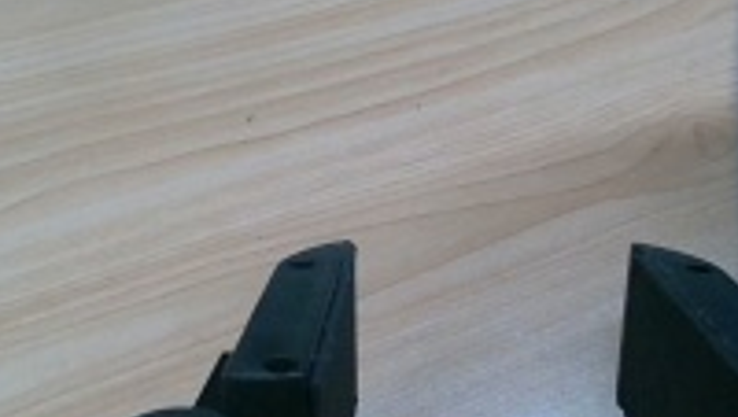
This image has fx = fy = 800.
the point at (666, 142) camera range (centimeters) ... 21.9
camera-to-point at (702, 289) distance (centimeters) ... 8.8
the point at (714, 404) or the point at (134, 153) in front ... point at (714, 404)
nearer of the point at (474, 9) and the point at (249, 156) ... point at (249, 156)
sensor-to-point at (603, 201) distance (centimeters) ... 20.5
